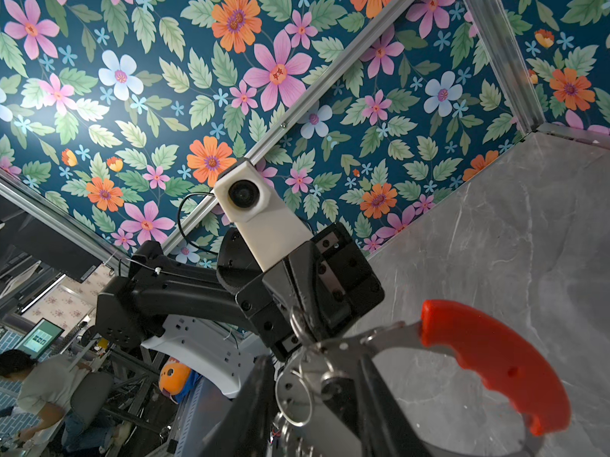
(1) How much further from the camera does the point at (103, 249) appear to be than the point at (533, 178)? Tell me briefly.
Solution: Close to 23.7 cm.
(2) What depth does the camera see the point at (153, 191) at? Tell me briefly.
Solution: 67.5 cm or so.
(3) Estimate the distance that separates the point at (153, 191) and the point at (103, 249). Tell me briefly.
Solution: ~22.3 cm
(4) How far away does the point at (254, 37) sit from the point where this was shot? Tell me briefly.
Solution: 52.5 cm, roughly.
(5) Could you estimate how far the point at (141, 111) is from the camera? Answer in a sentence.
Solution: The depth is 58.7 cm.
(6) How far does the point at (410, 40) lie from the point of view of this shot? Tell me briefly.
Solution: 53.2 cm from the camera.
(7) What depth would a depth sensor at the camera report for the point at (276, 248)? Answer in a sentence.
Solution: The depth is 21.7 cm.
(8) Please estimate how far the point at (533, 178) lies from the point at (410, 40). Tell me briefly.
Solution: Roughly 36.4 cm in a straight line.
